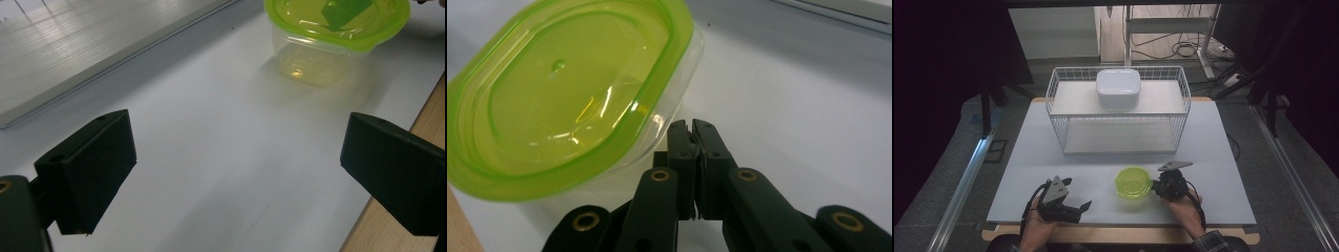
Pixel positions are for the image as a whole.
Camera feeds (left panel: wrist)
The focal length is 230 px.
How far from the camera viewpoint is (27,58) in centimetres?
21.6

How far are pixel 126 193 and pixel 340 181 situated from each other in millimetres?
144

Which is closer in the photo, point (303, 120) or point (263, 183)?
point (263, 183)

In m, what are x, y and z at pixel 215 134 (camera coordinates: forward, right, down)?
(0.179, -0.005, 0.007)

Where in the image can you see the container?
(324, 47)

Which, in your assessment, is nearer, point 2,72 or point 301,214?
point 301,214

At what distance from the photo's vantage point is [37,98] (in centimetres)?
18.6

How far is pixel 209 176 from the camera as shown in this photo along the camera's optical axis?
15.8cm

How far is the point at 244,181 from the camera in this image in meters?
0.155

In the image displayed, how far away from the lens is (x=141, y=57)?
23.7 centimetres

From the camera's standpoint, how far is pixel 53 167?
0.062 m

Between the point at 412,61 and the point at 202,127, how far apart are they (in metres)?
0.225

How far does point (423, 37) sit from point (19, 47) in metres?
0.430

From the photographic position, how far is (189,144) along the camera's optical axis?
174 millimetres

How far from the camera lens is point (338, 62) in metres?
0.230

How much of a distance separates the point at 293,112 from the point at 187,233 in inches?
4.85

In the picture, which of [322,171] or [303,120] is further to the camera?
[303,120]

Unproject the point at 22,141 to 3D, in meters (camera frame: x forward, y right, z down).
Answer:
(0.177, -0.157, 0.012)
